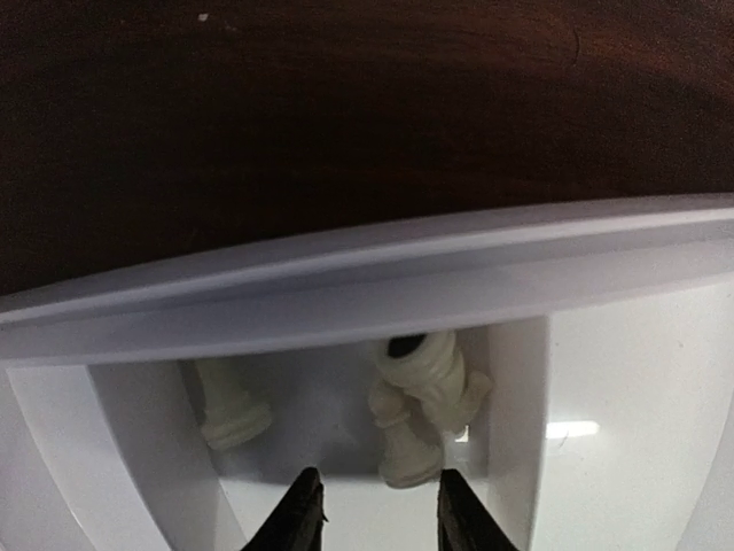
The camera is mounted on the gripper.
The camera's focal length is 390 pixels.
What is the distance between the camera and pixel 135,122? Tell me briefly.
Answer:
0.079 m from the camera.
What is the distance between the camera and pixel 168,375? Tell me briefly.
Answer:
0.083 m from the camera.
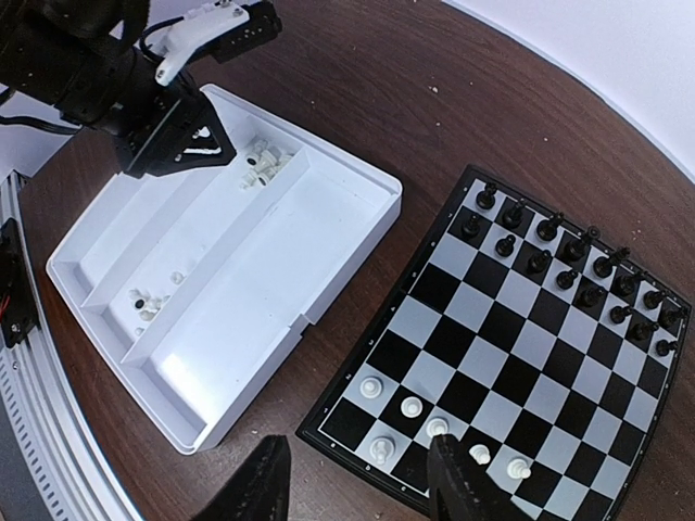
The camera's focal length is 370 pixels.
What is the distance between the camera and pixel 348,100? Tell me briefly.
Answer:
0.394 m from the camera.
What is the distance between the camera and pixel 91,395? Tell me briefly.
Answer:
0.295 m from the camera.
